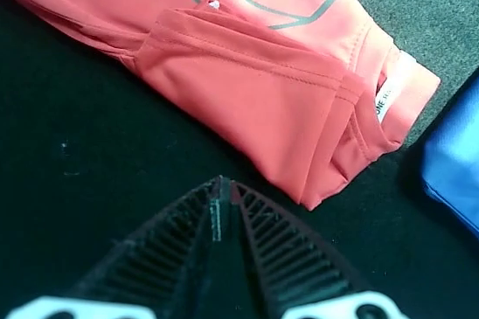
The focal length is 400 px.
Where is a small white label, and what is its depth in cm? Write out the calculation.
Location: (388, 93)
Edge pixels: (376, 114), (409, 55)
Span in pixels = √((409 − 376)² + (114 − 55)²) = 68 px
Physical span ≈ 4.3 cm
Depth = focal length × physical span ÷ span in pixels = 400 × 4.3 ÷ 68 = 25.3 cm
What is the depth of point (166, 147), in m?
0.265
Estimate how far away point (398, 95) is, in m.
0.251
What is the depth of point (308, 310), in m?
0.076
